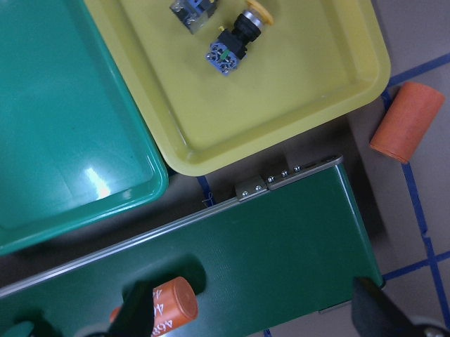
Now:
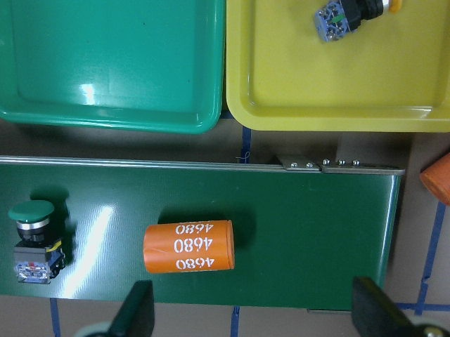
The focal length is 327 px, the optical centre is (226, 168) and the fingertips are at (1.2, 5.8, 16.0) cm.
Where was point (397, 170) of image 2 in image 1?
[336, 160]
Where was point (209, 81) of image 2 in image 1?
[145, 150]
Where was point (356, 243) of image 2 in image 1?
[333, 240]
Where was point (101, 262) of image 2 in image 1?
out of view
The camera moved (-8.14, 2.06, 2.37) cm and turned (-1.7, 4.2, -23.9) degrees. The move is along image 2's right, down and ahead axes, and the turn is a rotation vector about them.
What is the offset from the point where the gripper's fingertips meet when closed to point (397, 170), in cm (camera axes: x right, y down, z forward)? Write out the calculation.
In image 1: (336, 160)
Lens distortion: small
With the camera's turn undone = (336, 160) rotated by (1.7, -4.2, 23.9) degrees = (306, 190)
Parallax in x = 306 - 397 = -91 px
Pixels from centre = 306 - 226 = 80 px
Depth = (focal length * move right - pixels from centre * move ahead) / parallax = (327 * (-8.14) - 80 * 2.37) / (-91) = (-2661.78 - 189.6) / (-91) = -2851.38 / (-91) = 31.3 cm
Right of the camera = (x - centre x) * depth / focal length = (397 - 226) * 31.3 / 327 = 16.4 cm
Down from the camera = (y - centre y) * depth / focal length = (170 - 168) * 31.3 / 327 = 0.2 cm
Offset = (right, down, depth) - fingertips = (16.4, 0.2, 31.3) - (1.2, 5.8, 16.0) = (15.2, -5.6, 15.3) cm
Between the fingers? no
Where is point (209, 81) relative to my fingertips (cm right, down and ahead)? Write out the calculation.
In image 1: (145, 150)
Lens distortion: small
With the camera's turn undone = (145, 150) rotated by (1.7, -4.2, 23.9) degrees = (136, 103)
Parallax in x = 136 - 209 = -73 px
Pixels from centre = 136 - 226 = -90 px
Depth = (focal length * move right - pixels from centre * move ahead) / parallax = (327 * (-8.14) - (-90) * 2.37) / (-73) = (-2661.78 - (-213.3)) / (-73) = -2448.48 / (-73) = 33.5 cm
Right of the camera = (x - centre x) * depth / focal length = (209 - 226) * 33.5 / 327 = -1.7 cm
Down from the camera = (y - centre y) * depth / focal length = (81 - 168) * 33.5 / 327 = -8.9 cm
Offset = (right, down, depth) - fingertips = (-1.7, -8.9, 33.5) - (1.2, 5.8, 16.0) = (-2.9, -14.7, 17.5) cm
Between the fingers? no
